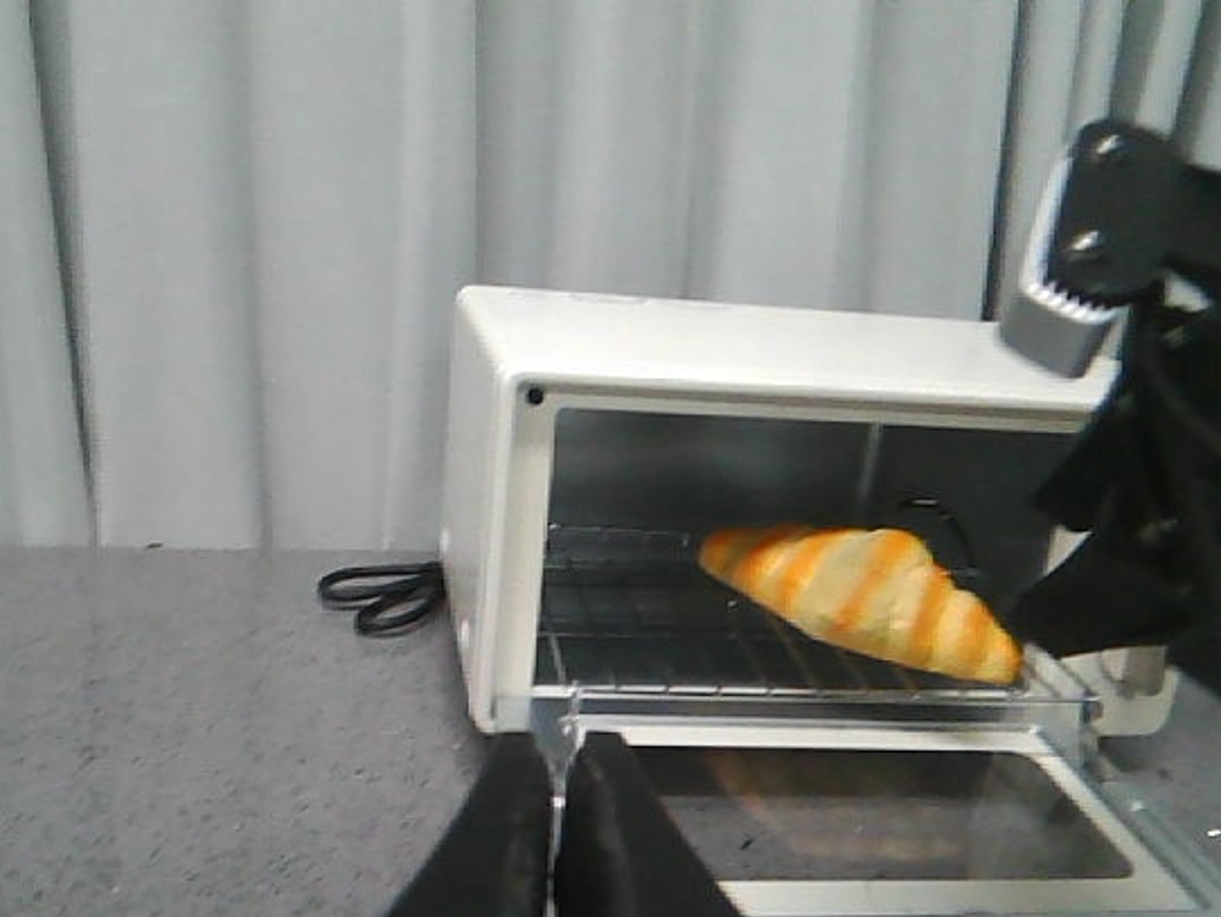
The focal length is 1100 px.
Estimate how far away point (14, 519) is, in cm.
71.3
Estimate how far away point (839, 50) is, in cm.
71.1
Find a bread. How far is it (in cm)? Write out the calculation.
Pixel: (868, 591)
Opposite edges: (706, 541), (998, 625)
Span in pixels = √((998 - 706)² + (625 - 541)²) = 304 px
Actual span ≈ 14.4 cm
Distance = focal length · actual span / span in pixels = 1100 · 14.4 / 304 = 52.1 cm
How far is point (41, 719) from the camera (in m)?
0.54
